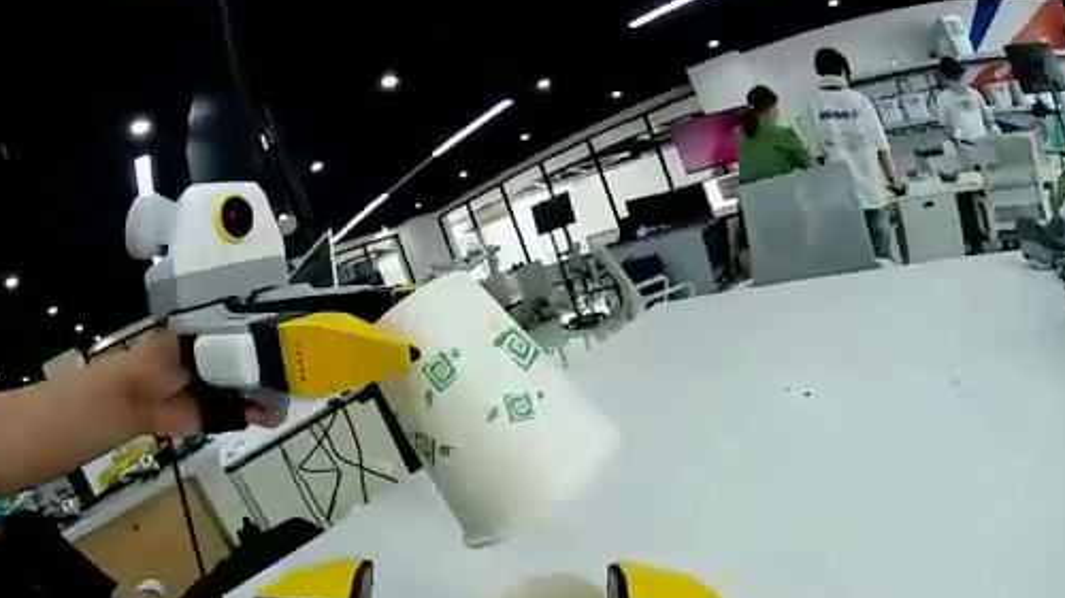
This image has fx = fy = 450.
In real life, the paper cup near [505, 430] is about 8 centimeters long.
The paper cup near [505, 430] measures 5 centimeters across.
